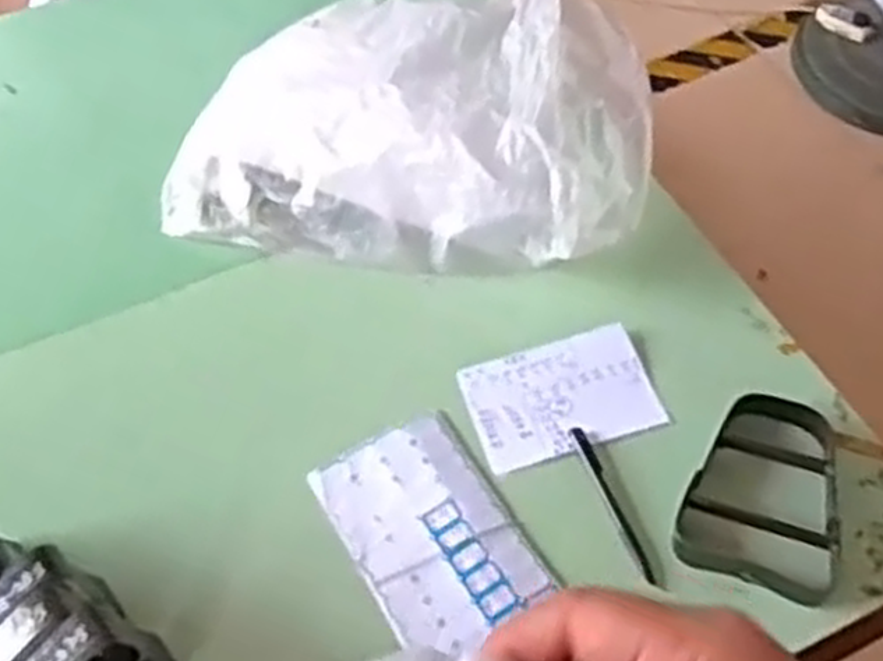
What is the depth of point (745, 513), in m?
0.82
